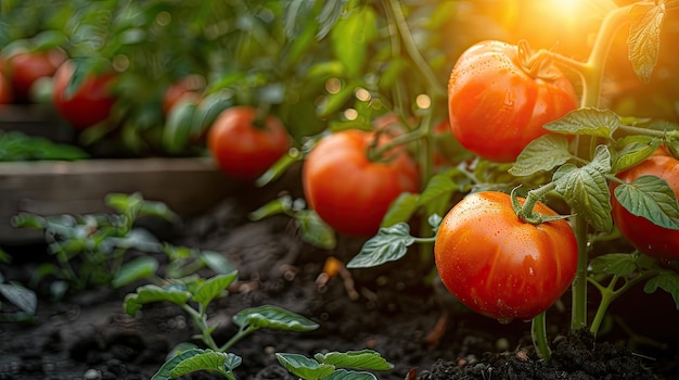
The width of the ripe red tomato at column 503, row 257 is 8.0 cm.
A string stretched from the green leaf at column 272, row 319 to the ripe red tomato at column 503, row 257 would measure 17.3 cm.
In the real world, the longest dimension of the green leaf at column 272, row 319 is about 5.3 cm.
